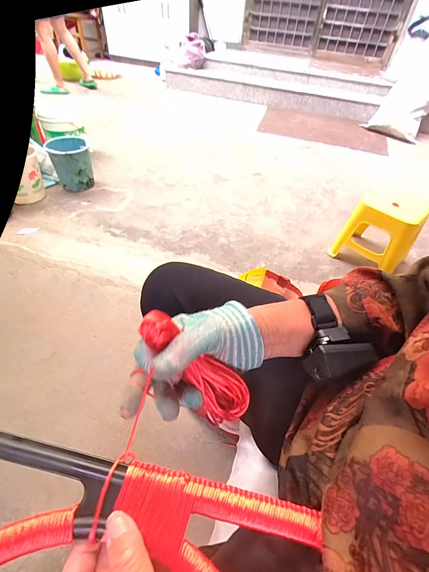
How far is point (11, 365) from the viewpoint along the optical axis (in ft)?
2.739

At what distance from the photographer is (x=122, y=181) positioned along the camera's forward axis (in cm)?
169.6

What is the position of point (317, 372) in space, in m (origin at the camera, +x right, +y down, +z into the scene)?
(0.098, 0.082, 0.274)

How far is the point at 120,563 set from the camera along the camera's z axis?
0.564 ft

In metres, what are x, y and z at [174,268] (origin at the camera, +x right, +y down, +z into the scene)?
(-0.067, -0.030, 0.489)

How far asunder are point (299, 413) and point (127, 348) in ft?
2.277

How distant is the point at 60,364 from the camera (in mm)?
845

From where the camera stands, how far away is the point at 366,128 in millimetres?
2303

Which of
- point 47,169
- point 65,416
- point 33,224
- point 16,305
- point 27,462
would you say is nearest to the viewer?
point 27,462

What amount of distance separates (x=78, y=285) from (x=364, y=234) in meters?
1.303

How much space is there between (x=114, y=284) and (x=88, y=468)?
0.931m

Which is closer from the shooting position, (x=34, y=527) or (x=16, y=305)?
(x=34, y=527)

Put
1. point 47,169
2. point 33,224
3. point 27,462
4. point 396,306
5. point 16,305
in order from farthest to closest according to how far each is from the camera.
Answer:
point 47,169
point 33,224
point 16,305
point 396,306
point 27,462

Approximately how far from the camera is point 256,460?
0.388 meters

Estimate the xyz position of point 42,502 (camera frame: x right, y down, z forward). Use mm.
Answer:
(-382, 479, 639)

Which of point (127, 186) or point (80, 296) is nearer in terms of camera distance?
point (80, 296)

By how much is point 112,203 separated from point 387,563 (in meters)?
1.624

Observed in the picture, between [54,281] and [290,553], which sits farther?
[54,281]

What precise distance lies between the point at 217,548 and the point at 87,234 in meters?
1.325

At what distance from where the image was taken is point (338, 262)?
128.4 centimetres

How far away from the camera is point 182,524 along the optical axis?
21.0 centimetres

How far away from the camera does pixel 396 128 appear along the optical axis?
2.160 metres

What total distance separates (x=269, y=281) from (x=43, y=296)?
0.802 metres
